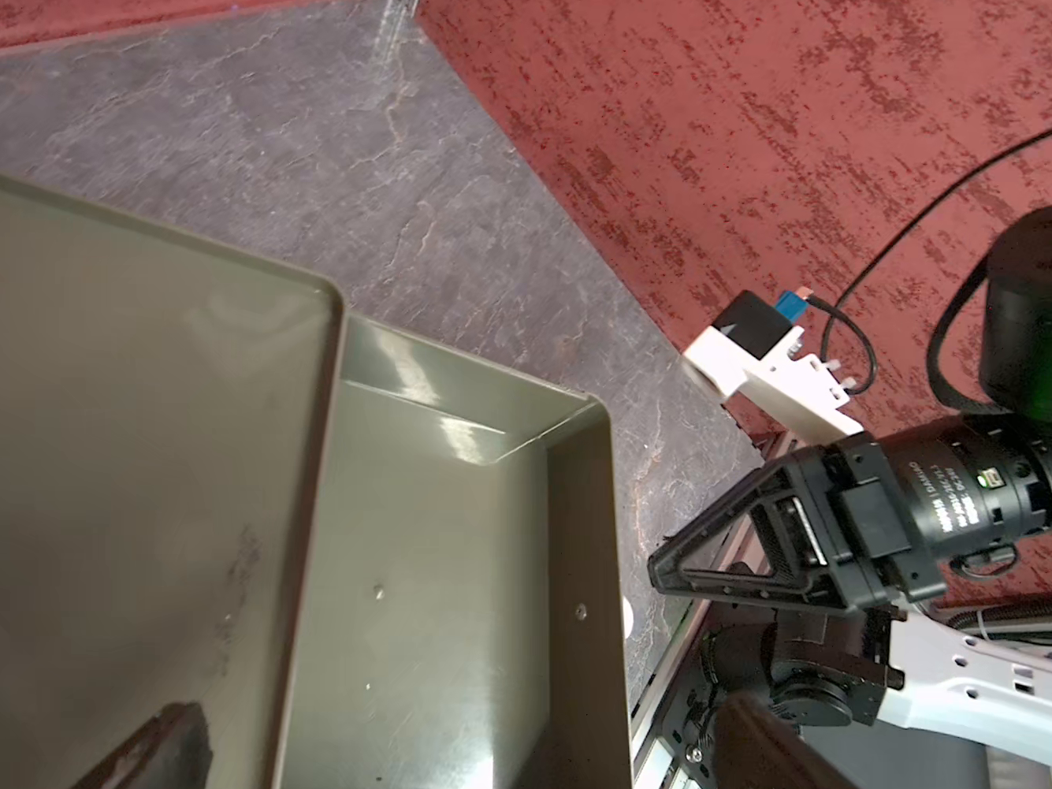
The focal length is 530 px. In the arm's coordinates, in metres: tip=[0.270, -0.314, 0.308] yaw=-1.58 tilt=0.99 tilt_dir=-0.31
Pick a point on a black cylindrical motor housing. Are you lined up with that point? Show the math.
Black cylindrical motor housing: at (1002, 478)
Spot straight below the gripper: (311, 713)
Offset right in the image ≈ 0.244 m
Offset up in the image ≈ 0.081 m
Image right, in the arm's axes = (cos(yaw), sin(yaw)) = (cos(-1.58), sin(-1.58)) = (-0.009, -1.000)
Image up, in the arm's axes = (-sin(yaw), cos(yaw)) = (1.000, -0.009)
Move = offset right × image right + offset up × image up = 0.244 × (-0.009, -1.000) + 0.081 × (1.000, -0.009) = (0.079, -0.245) m
Target = tip + move = (0.270, -0.314) + (0.079, -0.245) = (0.349, -0.559) m
Distance to move = √(0.079² + (-0.245)²) = 0.257 m
Lined up (within 0.02 m)? 0.257 ≥ 0.02, so no
